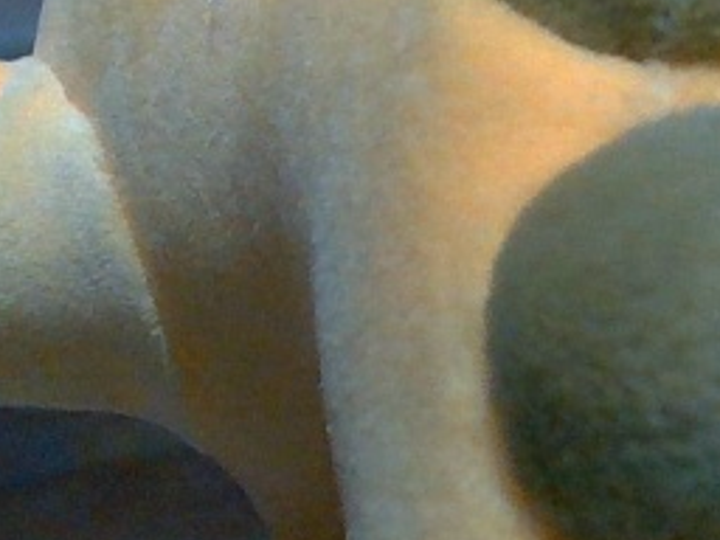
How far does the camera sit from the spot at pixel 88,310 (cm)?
12.0 cm

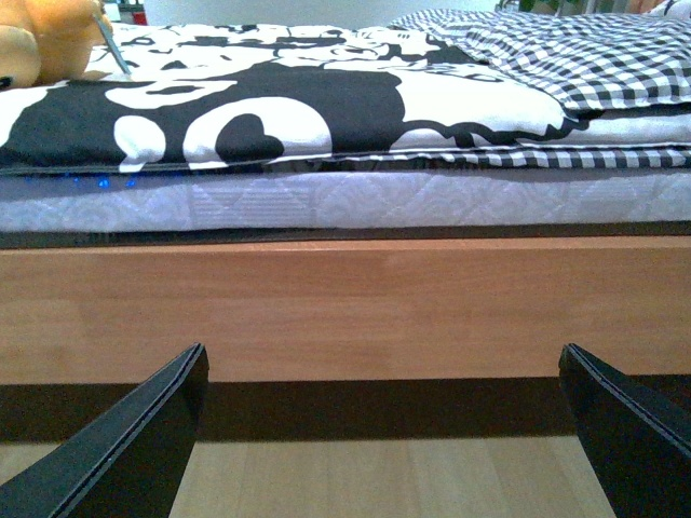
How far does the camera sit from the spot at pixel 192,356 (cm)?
9.2 cm

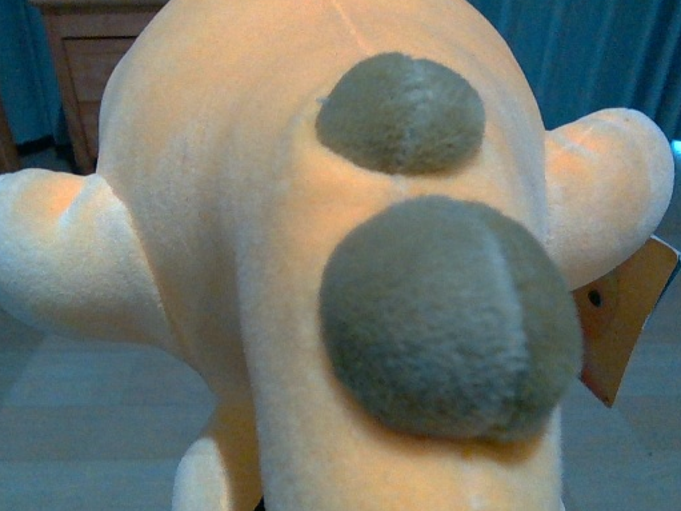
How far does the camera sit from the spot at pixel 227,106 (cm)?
9.2 cm

